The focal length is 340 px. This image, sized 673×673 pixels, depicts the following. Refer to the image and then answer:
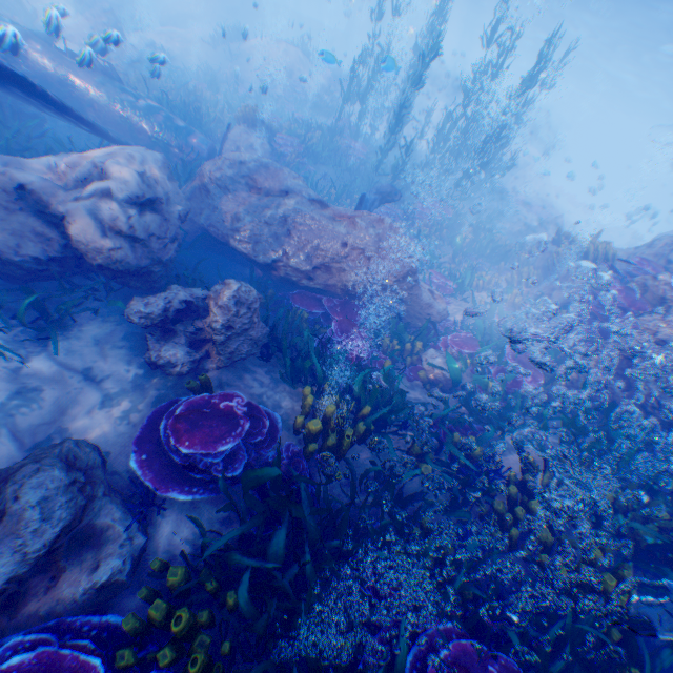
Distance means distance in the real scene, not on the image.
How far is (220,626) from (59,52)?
50.1 ft

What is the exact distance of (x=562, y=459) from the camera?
4820 mm

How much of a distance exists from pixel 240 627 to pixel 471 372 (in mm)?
5762

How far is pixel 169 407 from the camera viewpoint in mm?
4832

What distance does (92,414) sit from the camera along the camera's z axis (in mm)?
4957

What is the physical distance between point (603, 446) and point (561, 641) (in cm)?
241

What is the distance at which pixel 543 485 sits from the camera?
4727 millimetres

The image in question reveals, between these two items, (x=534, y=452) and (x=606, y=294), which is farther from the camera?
(x=606, y=294)

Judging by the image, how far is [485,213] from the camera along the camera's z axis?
848 inches

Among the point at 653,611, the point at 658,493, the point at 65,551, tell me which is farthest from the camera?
the point at 658,493

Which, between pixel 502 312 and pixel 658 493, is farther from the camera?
pixel 502 312

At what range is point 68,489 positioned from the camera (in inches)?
136

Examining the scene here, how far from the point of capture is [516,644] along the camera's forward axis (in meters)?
3.18

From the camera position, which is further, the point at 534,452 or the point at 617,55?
the point at 617,55

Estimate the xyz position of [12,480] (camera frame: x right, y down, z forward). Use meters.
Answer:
(-3.22, 1.43, 3.34)

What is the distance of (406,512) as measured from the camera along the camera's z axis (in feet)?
15.9

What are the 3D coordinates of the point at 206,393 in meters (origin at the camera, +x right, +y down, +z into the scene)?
(-1.84, 0.81, 4.77)

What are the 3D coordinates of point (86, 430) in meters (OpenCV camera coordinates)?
(-3.56, 1.34, 4.79)

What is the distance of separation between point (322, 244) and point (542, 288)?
7.52 m

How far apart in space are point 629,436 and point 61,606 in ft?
22.7

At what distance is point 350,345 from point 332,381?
37.1 inches

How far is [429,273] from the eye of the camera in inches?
453

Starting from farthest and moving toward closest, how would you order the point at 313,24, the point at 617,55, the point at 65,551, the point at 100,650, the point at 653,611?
1. the point at 313,24
2. the point at 617,55
3. the point at 653,611
4. the point at 65,551
5. the point at 100,650
